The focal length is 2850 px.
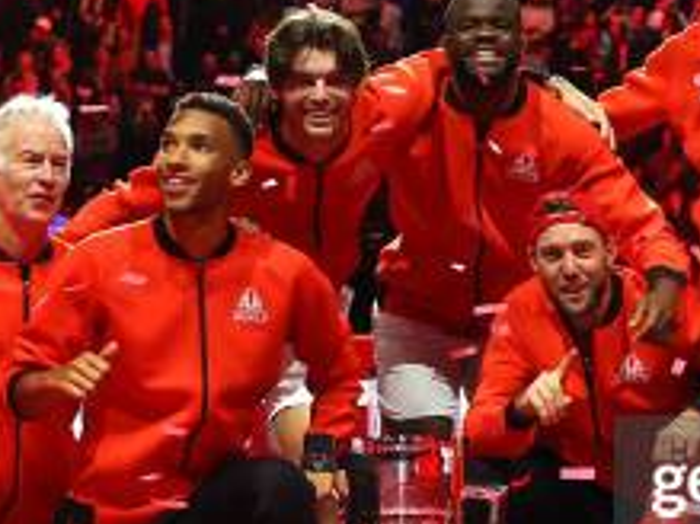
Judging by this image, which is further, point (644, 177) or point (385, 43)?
point (385, 43)

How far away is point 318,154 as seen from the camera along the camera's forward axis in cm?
689

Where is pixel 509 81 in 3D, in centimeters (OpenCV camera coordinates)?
(39, -45, 701)

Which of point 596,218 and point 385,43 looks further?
point 385,43

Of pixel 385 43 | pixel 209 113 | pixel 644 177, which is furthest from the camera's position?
pixel 385 43

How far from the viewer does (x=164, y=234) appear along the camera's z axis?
6.39 m

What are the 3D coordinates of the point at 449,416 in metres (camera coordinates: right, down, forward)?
(0.24, 0.38, 6.98)

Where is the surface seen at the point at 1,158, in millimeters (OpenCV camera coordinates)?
(-787, -235, 6468)

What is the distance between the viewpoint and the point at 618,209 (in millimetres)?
7024

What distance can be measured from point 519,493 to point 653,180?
9.67 m

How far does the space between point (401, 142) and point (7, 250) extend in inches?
42.1

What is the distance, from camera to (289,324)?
6.44 meters

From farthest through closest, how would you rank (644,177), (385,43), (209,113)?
(385,43), (644,177), (209,113)

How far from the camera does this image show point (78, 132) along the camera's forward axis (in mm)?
17758

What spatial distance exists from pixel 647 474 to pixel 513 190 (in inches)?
32.3

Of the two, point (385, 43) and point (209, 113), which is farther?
point (385, 43)

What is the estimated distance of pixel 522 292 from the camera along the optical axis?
6849mm

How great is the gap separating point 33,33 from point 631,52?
402cm

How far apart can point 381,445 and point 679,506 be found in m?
0.74

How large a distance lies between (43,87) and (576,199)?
11.8 m

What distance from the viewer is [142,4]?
1931cm

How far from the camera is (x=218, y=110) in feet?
20.7

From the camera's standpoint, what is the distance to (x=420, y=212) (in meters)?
7.14
